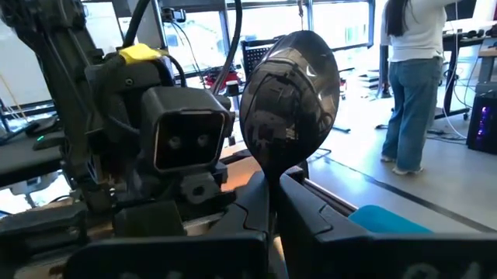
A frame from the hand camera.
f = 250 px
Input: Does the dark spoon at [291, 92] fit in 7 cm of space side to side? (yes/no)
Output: yes
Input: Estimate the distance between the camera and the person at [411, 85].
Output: 174.5 cm
